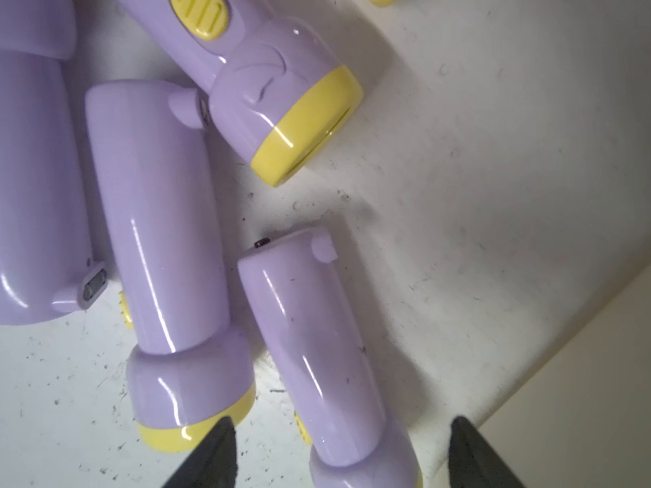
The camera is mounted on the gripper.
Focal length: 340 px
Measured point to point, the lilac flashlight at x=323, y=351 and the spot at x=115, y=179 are 9 cm apart.
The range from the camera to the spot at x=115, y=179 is 11 cm.
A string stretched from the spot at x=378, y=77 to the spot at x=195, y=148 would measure 8 cm.
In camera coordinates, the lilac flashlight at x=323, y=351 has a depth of 13 cm.
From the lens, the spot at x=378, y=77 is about 14 cm away.
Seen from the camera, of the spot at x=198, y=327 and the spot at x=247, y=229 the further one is the spot at x=247, y=229.
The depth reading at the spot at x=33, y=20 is 11 cm.
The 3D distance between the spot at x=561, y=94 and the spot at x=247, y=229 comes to 14 cm.
